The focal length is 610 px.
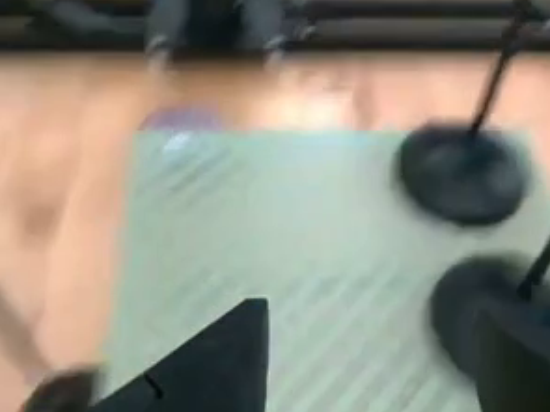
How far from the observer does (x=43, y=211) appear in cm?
46.7

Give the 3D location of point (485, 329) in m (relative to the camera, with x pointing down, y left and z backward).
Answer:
(0.020, -0.034, -0.095)

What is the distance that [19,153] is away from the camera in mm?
504

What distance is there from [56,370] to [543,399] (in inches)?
14.32

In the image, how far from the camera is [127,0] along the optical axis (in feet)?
1.994

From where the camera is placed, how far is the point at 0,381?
38.2cm

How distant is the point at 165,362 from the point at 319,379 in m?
0.173

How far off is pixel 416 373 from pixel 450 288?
4.0cm

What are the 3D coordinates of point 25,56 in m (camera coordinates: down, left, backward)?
(-0.138, 0.229, -0.580)

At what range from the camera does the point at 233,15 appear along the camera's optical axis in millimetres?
569

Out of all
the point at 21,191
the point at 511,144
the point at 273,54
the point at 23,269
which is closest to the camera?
the point at 511,144

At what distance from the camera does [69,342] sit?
1.309ft

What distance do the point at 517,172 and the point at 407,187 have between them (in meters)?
0.055

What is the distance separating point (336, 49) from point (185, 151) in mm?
320

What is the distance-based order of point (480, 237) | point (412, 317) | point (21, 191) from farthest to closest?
point (21, 191), point (480, 237), point (412, 317)

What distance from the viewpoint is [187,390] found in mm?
71

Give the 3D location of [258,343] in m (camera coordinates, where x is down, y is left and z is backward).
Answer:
(0.020, 0.002, -0.089)

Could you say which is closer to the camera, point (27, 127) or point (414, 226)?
point (414, 226)

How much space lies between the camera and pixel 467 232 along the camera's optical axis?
0.945 ft

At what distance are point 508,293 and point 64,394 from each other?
26.2 cm

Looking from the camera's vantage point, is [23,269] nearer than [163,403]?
No

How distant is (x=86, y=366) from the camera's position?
388mm

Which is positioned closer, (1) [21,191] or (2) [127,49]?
(1) [21,191]
